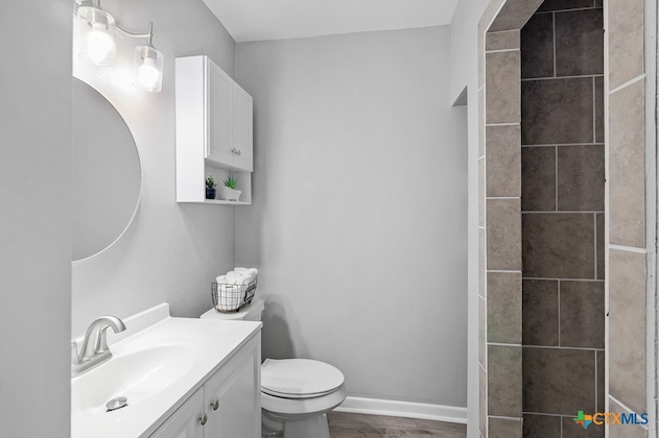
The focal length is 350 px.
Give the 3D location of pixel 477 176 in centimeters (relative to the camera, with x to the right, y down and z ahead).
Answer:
(67, -19, 159)

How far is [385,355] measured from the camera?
7.63ft

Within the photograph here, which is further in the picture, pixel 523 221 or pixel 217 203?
pixel 217 203

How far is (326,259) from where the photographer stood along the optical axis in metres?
2.39

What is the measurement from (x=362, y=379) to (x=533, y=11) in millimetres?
2176

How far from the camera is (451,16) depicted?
84.8 inches

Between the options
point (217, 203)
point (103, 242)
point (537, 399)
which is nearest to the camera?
point (103, 242)

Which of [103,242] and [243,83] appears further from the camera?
[243,83]

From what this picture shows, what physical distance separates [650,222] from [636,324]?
16 cm

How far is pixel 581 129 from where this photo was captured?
1638 millimetres

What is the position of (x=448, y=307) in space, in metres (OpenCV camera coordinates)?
(0.77, 0.57, 2.27)

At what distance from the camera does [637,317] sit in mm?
560

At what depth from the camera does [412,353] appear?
7.55ft

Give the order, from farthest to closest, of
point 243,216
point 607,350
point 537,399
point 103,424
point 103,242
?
point 243,216, point 537,399, point 103,242, point 103,424, point 607,350

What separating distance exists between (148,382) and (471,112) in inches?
70.1

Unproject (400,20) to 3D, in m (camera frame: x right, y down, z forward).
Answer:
(0.44, -1.24, 2.21)

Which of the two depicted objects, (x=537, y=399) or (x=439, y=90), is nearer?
(x=537, y=399)

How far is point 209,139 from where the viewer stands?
1.76 metres

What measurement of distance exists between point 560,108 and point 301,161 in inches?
58.5

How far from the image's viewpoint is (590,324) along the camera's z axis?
5.31ft

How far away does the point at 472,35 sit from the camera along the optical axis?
166 cm

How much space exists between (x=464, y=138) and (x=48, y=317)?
2303 millimetres

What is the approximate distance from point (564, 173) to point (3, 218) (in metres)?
1.93
